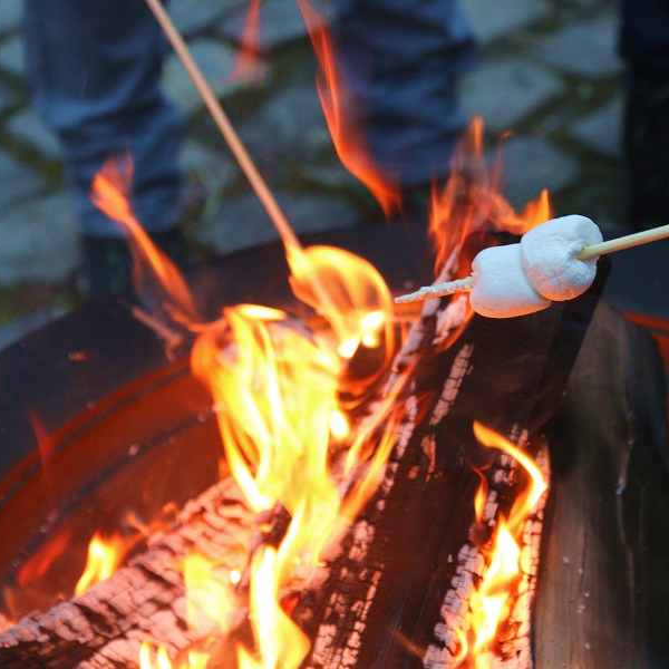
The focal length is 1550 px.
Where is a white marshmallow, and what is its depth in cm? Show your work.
Location: (560, 257)
Opposite edges: (546, 298), (573, 214)
Size in the image = sqrt((573 - 546)^2 + (298 - 214)^2) = 88 px
Actual size: about 3.1 cm
Distance from the camera = focal length * actual size / size in the image = 1550 * 3.1 / 88 = 54.6 cm
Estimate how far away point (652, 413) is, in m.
0.645
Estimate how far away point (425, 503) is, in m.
0.599
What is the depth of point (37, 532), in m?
0.661
